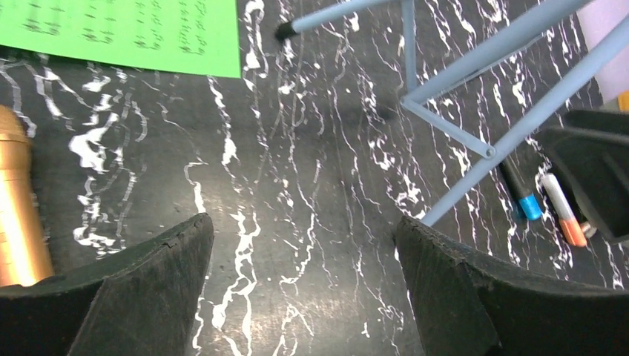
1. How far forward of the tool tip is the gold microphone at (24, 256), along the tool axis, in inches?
1.0 inches
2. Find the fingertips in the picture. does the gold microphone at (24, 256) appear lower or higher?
lower
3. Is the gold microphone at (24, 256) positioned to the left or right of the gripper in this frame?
left
